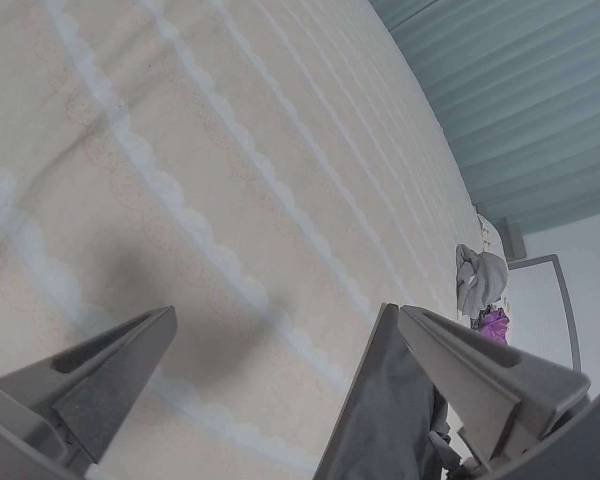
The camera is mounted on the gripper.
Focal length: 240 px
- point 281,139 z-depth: 0.204 m.
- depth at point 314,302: 0.202 m.
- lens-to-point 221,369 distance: 0.138 m.
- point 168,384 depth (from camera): 0.114 m.
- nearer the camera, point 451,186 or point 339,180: Point 339,180.
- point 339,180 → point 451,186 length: 0.737 m.
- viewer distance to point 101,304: 0.097 m.
